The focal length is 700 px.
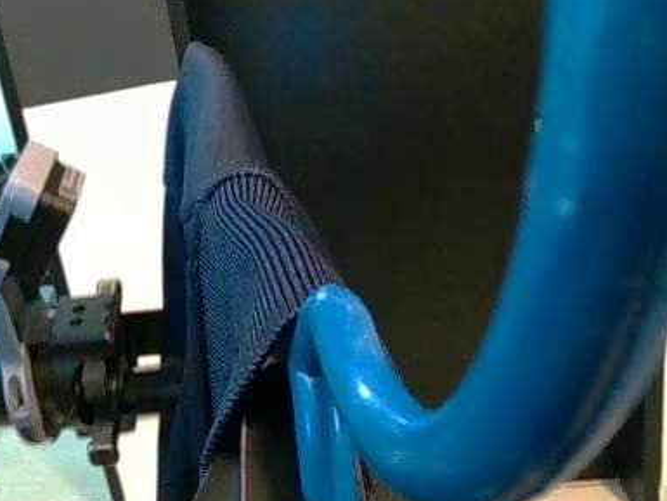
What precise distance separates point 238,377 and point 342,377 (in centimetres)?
2.9

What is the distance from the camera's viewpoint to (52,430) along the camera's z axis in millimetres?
283

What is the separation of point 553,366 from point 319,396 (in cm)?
2.4

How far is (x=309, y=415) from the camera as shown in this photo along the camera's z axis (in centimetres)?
7.2

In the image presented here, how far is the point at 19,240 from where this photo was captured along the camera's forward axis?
0.859 ft

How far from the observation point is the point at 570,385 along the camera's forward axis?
0.058 m

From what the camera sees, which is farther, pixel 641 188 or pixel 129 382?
pixel 129 382

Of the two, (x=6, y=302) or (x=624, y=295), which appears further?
(x=6, y=302)

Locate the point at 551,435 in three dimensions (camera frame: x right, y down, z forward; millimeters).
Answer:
(17, 15, 58)

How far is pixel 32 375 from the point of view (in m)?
0.275

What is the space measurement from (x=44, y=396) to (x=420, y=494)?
25.7 centimetres

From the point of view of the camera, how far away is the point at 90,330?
0.937 ft

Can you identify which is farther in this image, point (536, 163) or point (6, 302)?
point (6, 302)

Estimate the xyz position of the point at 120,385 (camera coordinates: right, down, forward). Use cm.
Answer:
(-9.1, 5.7, 28.9)

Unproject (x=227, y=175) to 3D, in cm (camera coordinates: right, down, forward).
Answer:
(-2.1, -1.5, 13.8)

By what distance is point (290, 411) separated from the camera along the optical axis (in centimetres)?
8.1

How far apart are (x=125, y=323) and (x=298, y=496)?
250mm

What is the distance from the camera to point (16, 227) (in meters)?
0.258

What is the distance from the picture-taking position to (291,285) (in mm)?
96

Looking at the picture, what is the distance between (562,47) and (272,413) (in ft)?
0.156
